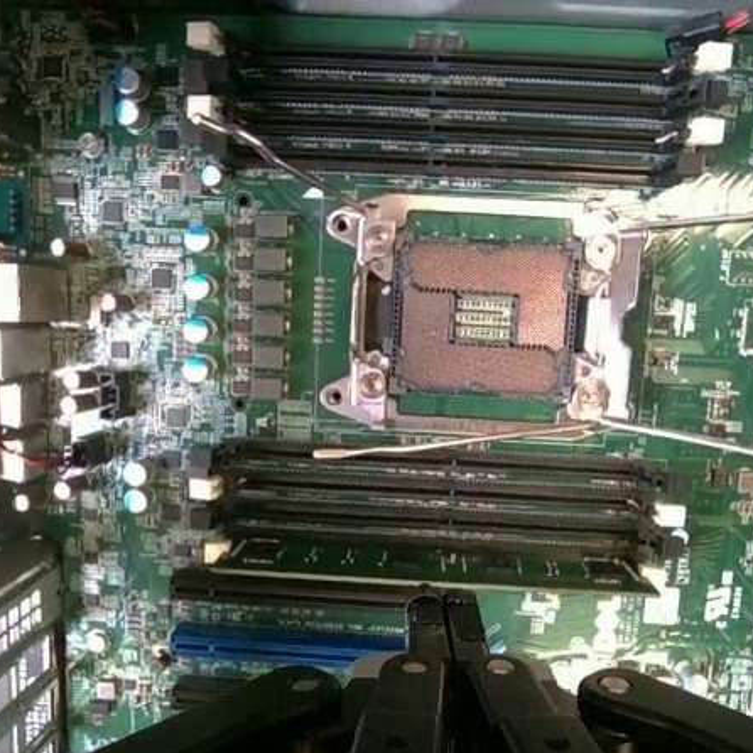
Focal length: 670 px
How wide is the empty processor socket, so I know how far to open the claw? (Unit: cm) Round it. 6
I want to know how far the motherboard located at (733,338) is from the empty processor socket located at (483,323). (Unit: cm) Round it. 8
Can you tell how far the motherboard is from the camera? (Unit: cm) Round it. 21
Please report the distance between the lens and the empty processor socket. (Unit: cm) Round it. 21
